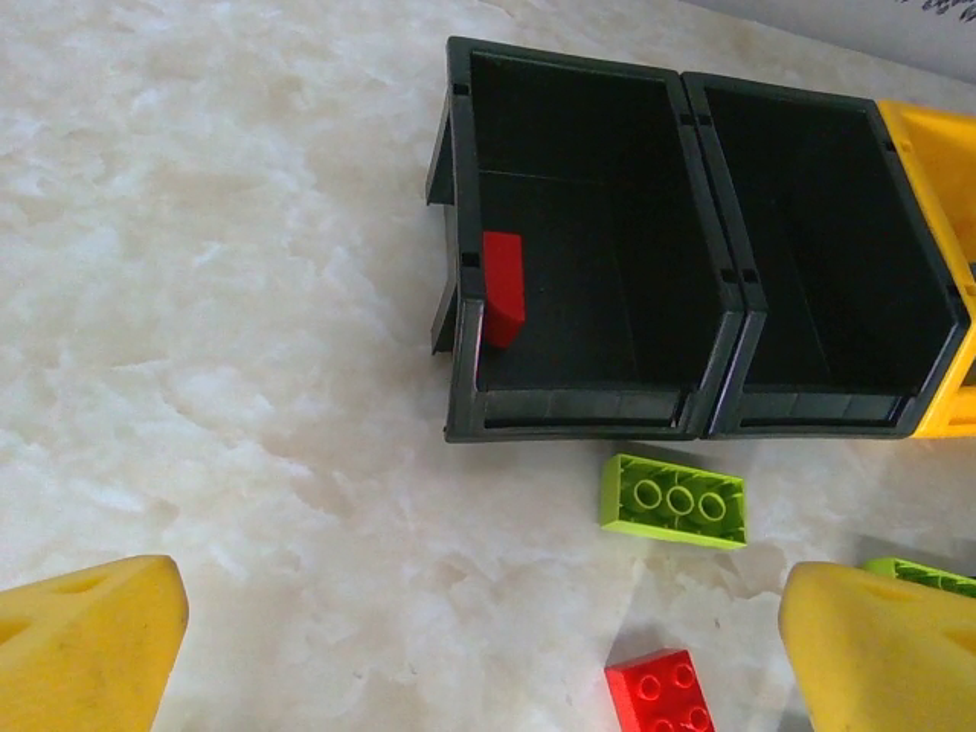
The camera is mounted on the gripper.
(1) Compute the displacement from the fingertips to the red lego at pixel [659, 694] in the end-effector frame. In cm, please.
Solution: right by 7.0, down by 14.4 and forward by 8.5
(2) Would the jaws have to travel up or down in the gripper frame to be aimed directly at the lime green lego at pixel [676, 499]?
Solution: down
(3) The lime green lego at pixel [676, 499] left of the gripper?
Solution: nope
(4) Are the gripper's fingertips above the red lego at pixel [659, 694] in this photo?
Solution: yep
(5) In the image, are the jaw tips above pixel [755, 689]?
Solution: yep
